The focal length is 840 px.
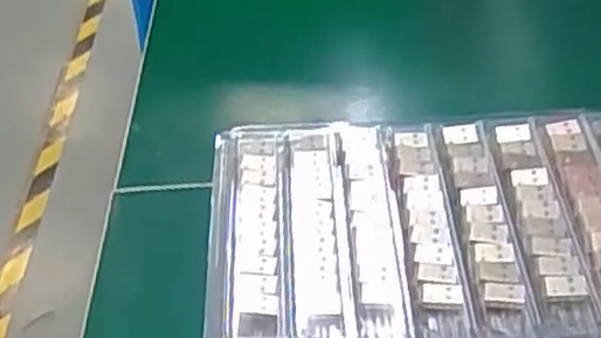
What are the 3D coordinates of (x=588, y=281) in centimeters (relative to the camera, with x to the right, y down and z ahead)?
(13.3, 5.2, 38.1)

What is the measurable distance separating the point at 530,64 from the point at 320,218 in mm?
1062

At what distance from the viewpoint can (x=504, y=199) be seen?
16.64 inches

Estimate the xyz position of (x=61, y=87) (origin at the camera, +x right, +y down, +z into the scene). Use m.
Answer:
(-0.577, -0.195, 2.061)

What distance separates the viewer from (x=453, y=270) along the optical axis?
1.276 ft

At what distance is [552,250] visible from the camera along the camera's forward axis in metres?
0.396

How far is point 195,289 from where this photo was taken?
441 mm

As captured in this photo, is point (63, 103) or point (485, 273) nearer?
point (485, 273)

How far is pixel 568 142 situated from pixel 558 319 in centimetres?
11.9

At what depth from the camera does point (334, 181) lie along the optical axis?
0.437 m

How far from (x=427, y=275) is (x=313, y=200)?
0.239 feet

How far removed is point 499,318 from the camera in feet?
1.222

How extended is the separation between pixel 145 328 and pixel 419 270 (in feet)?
0.486

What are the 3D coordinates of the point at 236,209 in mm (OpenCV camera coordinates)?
(-32, 21, 427)

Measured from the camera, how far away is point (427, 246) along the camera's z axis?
1.324 feet

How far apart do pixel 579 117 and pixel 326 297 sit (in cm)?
18.2

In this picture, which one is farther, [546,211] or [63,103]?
[63,103]

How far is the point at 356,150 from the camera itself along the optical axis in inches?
18.04

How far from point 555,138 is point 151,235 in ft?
0.769

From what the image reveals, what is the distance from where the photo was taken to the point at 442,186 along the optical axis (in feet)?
1.417
